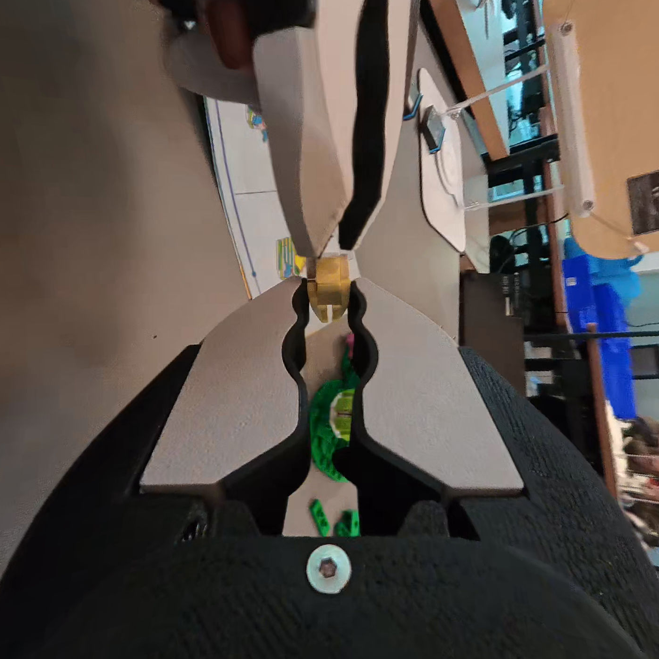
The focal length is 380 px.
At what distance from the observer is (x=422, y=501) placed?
6.8 cm

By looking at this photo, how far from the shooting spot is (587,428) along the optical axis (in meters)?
1.512

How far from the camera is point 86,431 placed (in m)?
0.147

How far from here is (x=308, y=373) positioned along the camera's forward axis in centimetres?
25.9

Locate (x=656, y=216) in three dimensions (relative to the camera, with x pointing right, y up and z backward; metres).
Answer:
(0.385, 0.135, -0.437)

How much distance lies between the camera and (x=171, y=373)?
0.088 m

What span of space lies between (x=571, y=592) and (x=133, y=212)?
0.186 m

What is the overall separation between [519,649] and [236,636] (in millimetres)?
33

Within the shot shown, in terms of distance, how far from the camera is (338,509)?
277 millimetres

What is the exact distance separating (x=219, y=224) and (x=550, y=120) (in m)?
2.315

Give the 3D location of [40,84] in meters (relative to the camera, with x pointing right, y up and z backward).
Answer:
(-0.110, 0.094, -0.138)

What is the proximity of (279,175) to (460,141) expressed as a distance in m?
0.650

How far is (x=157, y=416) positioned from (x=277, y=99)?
0.074 m

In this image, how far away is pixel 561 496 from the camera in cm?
6.4

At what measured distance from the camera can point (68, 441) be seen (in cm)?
14.3

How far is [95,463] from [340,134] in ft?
0.293

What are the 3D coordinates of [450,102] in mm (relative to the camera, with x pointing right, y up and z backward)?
(197, 374, -595)

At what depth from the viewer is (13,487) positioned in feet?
0.424
